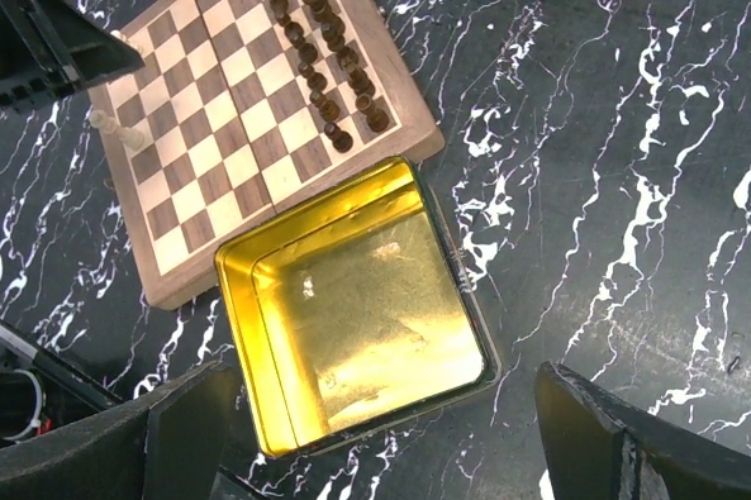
How far forward of the tool tip is the gold tin at column 355, row 319, along the tool axis?
A: 188 millimetres B: 368 millimetres C: 722 millimetres
A
Range to the board at column 239, row 158?
A: 463 millimetres B: 1393 millimetres C: 803 millimetres D: 267 millimetres
A
Is the gold tin at column 355, row 319 on the gripper's right or left side?
A: left B: right
A
does the gripper need to shift right to line up with the board at column 239, row 158
A: Yes B: No
B
